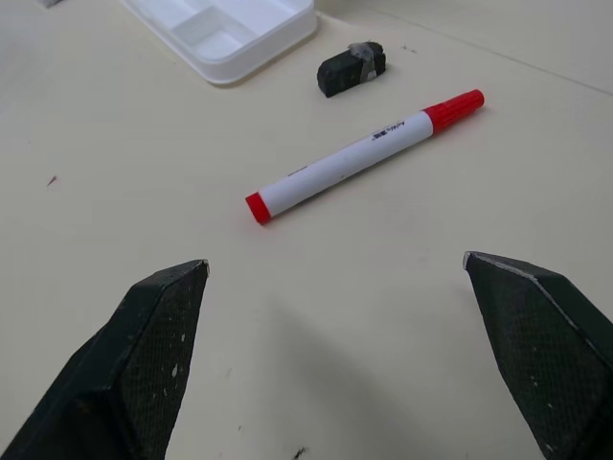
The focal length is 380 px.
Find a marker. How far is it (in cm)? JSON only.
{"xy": [278, 196], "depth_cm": 17.0}
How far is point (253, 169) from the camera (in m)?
0.19
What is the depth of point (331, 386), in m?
0.13
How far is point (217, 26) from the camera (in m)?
0.27
